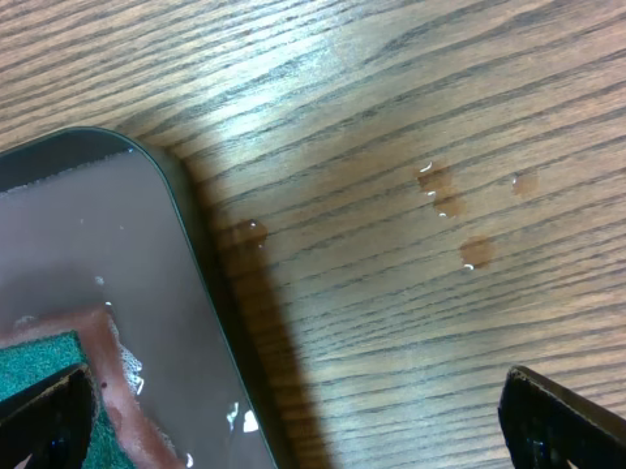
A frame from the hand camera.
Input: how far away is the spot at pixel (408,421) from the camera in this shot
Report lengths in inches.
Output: It's about 7.4 in away.
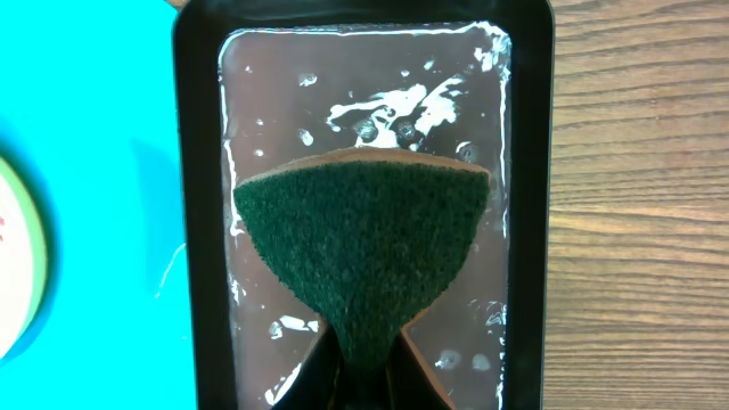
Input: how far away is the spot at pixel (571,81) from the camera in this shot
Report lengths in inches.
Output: It's about 8.4 in away.
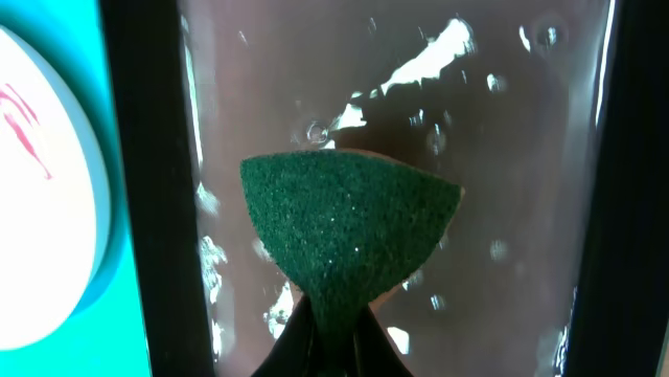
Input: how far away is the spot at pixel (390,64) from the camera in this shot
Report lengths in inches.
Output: It's about 5.4 in away.
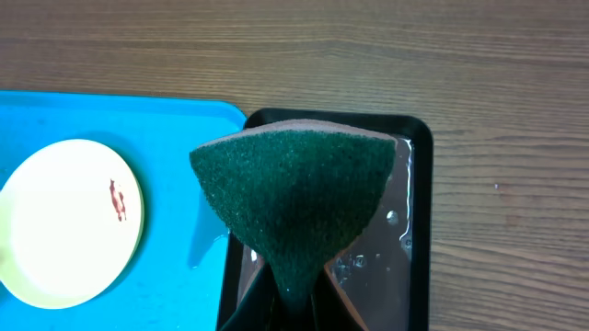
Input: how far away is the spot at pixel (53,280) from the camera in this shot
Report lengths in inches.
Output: It's about 13.2 in away.
